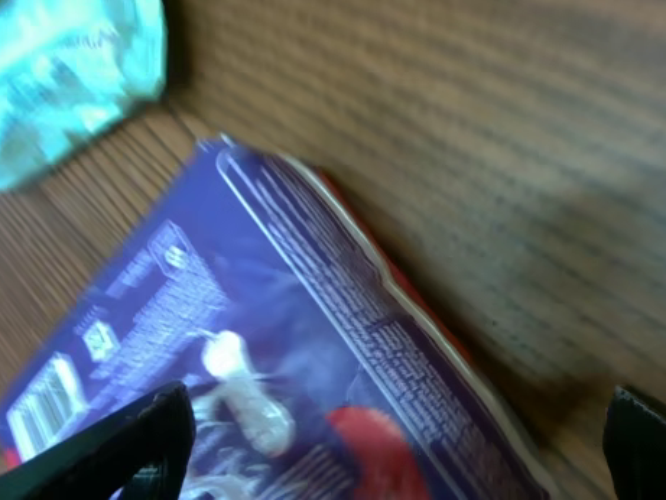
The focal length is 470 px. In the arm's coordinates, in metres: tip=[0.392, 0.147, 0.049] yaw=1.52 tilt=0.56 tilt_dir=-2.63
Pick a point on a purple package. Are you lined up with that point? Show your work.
Purple package: at (250, 302)
Where the gripper would land: (405, 399)
Gap right in the picture ~ -0.038 m
Gap up in the picture ~ 0.019 m
Picture right, in the arm's axes = (cos(yaw), sin(yaw)) = (cos(1.52), sin(1.52)) = (0.051, 0.999)
Picture up, in the arm's axes = (-sin(yaw), cos(yaw)) = (-0.999, 0.051)
Move = gap right * picture right + gap up * picture up = -0.038 * (0.051, 0.999) + 0.019 * (-0.999, 0.051) = (-0.021, -0.037) m
Target = tip + move = (0.392, 0.147) + (-0.021, -0.037) = (0.371, 0.110) m
Length of the move = sqrt((-0.021)**2 + (-0.037)**2) = 0.043 m
Lined up (within 0.02 m)? 0.043 >= 0.02, so no
